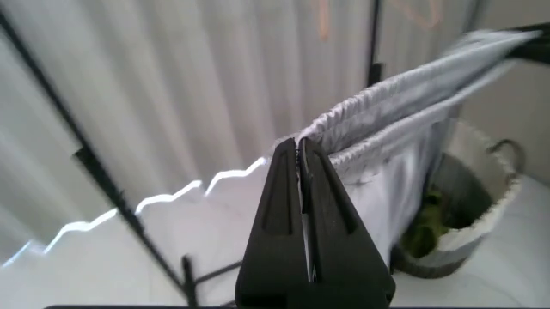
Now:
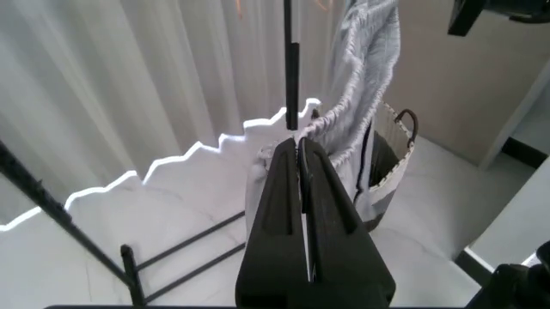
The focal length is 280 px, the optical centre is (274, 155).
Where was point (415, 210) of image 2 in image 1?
[507, 256]
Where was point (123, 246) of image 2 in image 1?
[184, 257]
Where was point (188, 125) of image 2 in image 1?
[253, 140]
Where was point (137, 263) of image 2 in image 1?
[197, 275]
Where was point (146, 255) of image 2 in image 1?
[205, 268]
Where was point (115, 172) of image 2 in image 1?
[181, 182]
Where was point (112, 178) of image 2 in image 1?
[178, 187]
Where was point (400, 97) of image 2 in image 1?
[486, 121]
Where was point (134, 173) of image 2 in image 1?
[197, 184]
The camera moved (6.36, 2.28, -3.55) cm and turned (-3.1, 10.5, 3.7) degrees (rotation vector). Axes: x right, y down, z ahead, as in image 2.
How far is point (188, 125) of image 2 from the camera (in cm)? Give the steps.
Match in image 1: (253, 140)
Lens distortion: small
Without the rotation = (253, 140) rotated by (3.1, -10.5, -3.7) degrees = (198, 127)
Parallax in x = 198 − 188 = 10 px
Pixels from centre = 198 − 274 = -76 px
Depth = (focal length × move right − pixels from centre × move ahead) ÷ parallax = (280 × 6.36 − (-76) × (-3.55)) ÷ 10 = (1780.8 − 269.8) ÷ 10 = 1511 ÷ 10 = 151.1 cm
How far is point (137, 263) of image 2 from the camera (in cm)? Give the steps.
Match in image 1: (197, 275)
Lens distortion: small
Without the rotation = (197, 275) rotated by (3.1, -10.5, -3.7) degrees = (149, 271)
Parallax in x = 149 − 137 = 12 px
Pixels from centre = 149 − 274 = -125 px
Depth = (focal length × move right − pixels from centre × move ahead) ÷ parallax = (280 × 6.36 − (-125) × (-3.55)) ÷ 12 = (1780.8 − 443.75) ÷ 12 = 1337.05 ÷ 12 = 111.4 cm
